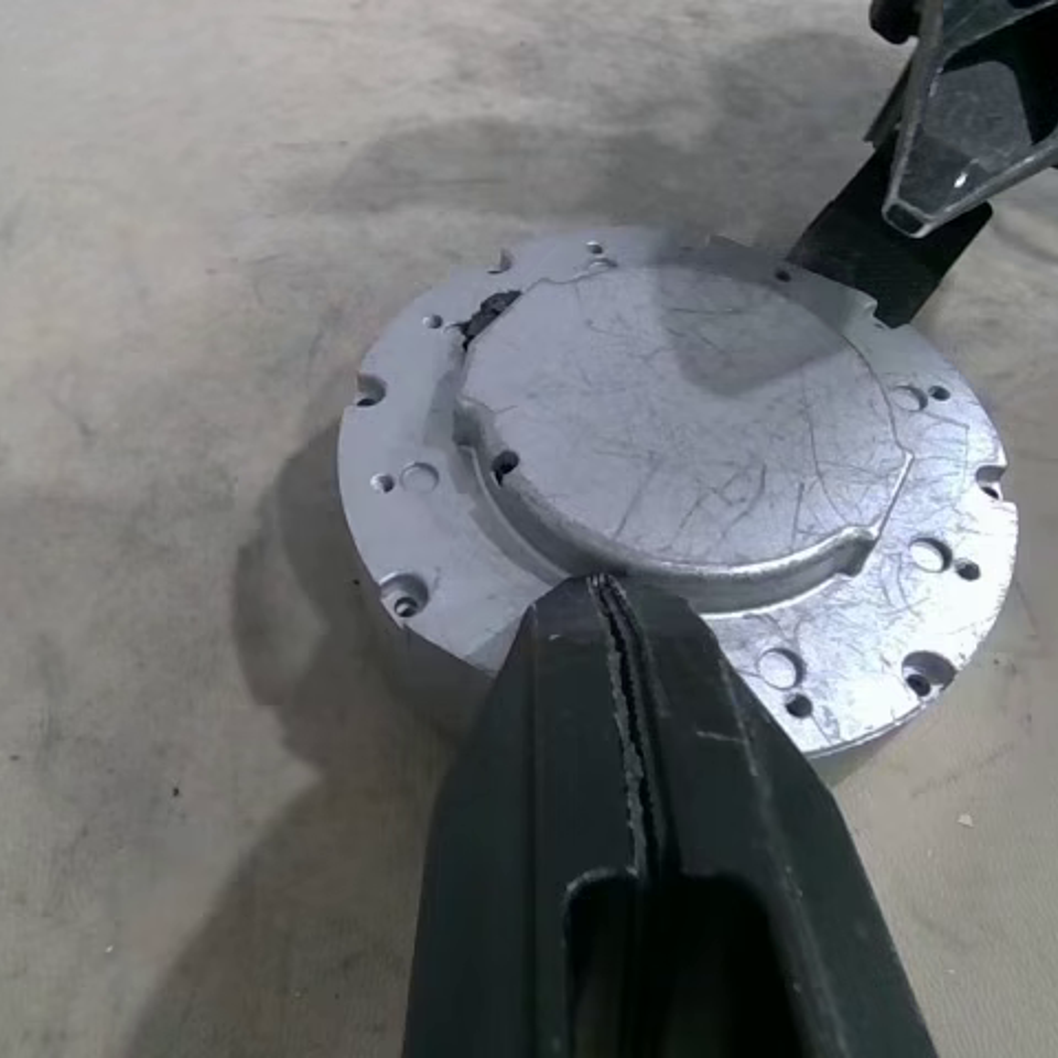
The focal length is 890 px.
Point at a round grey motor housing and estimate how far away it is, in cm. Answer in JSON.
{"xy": [688, 417], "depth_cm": 11.5}
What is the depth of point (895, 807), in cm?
12.7
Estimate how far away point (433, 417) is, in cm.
12.4
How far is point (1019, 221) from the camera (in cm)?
21.8
